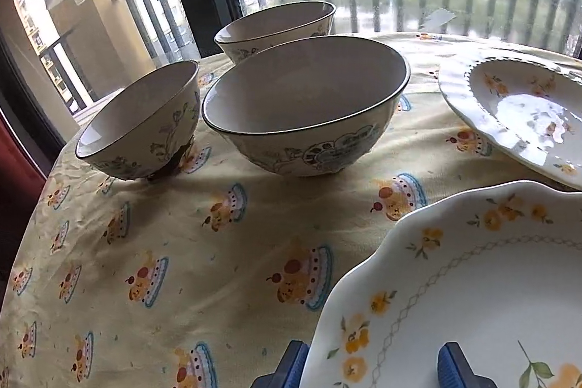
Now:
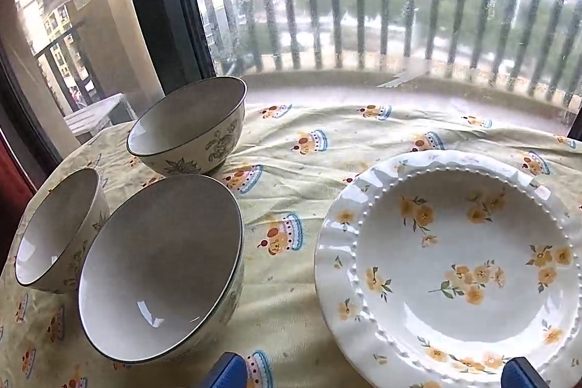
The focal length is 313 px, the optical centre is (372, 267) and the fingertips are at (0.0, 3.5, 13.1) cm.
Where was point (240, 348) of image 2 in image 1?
[384, 174]
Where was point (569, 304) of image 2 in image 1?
out of view
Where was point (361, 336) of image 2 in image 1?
[504, 135]
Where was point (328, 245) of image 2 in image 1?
[451, 88]
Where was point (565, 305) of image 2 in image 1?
out of view
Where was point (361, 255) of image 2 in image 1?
[476, 97]
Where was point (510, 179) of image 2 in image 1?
[555, 69]
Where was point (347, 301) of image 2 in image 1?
[483, 116]
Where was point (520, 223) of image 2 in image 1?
[569, 98]
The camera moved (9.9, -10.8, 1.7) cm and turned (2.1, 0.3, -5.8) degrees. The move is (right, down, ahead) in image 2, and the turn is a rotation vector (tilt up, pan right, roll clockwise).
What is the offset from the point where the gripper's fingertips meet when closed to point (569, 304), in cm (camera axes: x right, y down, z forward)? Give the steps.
In image 1: out of view, so can't triangulate
Depth: about 18.2 cm
Right of the camera: about 13.4 cm
Down from the camera: about 2.6 cm
From the fingertips = (right, down, depth) - fingertips = (13.4, 2.6, 18.2) - (0.0, 3.5, 13.1) = (13.4, -0.9, 5.1) cm
Would the fingertips close on that exact spot? no
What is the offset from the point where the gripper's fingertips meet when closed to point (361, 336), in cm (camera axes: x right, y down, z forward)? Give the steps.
In image 1: (504, 135)
Lens distortion: too large to triangulate
Depth: about 16.6 cm
Right of the camera = (x - centre x) * depth / focal length = (361 - 372) * 16.6 / 313 = -0.6 cm
Down from the camera = (y - centre y) * depth / focal length = (336 - 267) * 16.6 / 313 = 3.7 cm
From the fingertips = (right, down, depth) - fingertips = (-0.6, 3.7, 16.6) - (0.0, 3.5, 13.1) = (-0.6, 0.2, 3.5) cm
Would the fingertips close on that exact spot? no
